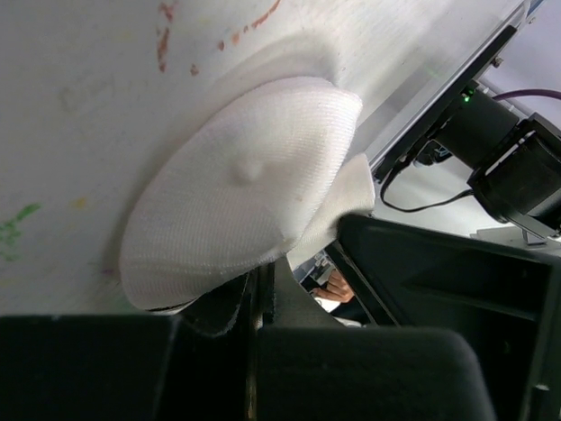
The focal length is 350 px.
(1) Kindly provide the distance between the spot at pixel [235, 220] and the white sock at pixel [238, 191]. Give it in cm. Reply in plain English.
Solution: In the real scene, the spot at pixel [235, 220] and the white sock at pixel [238, 191] are separated by 0.8 centimetres, point to point.
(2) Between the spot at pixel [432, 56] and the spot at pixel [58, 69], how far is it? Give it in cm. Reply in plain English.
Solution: The segment joining the spot at pixel [58, 69] and the spot at pixel [432, 56] has a length of 18.8 centimetres.
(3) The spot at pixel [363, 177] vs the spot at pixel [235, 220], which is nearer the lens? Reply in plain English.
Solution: Checking the spot at pixel [363, 177] against the spot at pixel [235, 220], the one with less depth is the spot at pixel [235, 220].
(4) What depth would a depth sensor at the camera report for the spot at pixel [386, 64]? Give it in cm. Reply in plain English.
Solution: From the lens, the spot at pixel [386, 64] is about 12.6 centimetres away.
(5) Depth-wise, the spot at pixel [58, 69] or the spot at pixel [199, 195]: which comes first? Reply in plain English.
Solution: Of the spot at pixel [58, 69] and the spot at pixel [199, 195], the camera is closer to the spot at pixel [58, 69].
